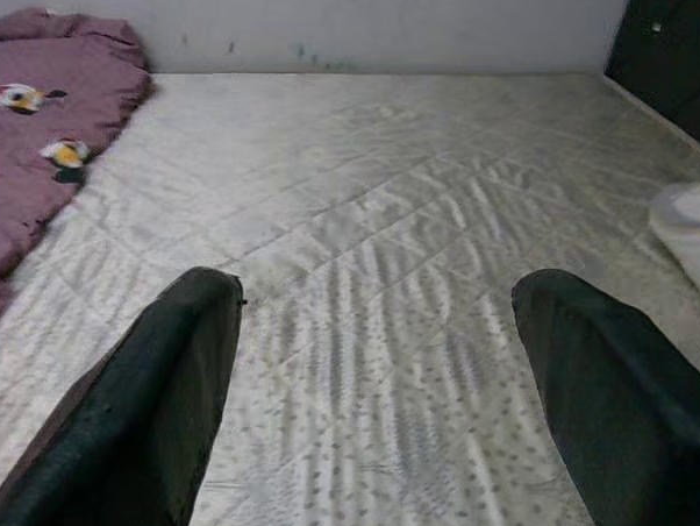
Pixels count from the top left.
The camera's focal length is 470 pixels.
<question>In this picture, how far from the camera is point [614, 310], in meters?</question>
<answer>I'd say 0.079m.</answer>
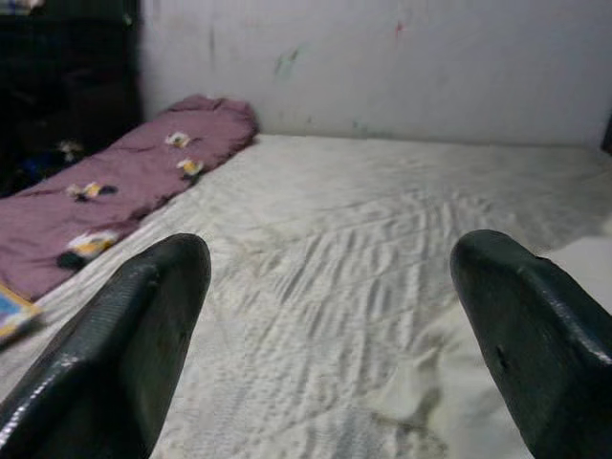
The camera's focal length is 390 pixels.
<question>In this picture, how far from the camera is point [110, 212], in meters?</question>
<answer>I'd say 0.913m.</answer>
